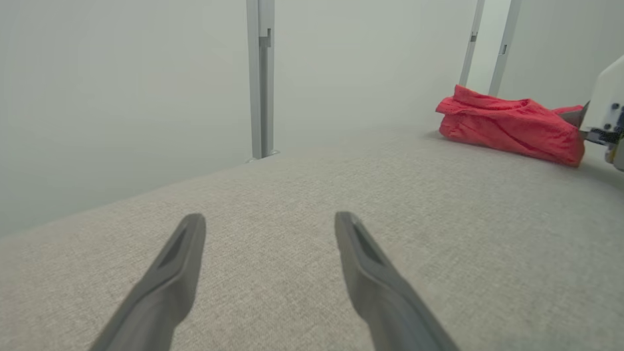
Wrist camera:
| closest to lens, point (x=75, y=266) or the red garment @ (x=508, y=125) | point (x=75, y=266) |
| point (x=512, y=78) vs point (x=6, y=276) farther | point (x=512, y=78) |
| closer: point (x=234, y=325) or point (x=302, y=77) | point (x=234, y=325) |
| further back: point (x=563, y=286) or point (x=173, y=60) | point (x=173, y=60) |
| Euclidean distance the red garment @ (x=508, y=125) to point (x=75, y=266) (cm) | 45 |
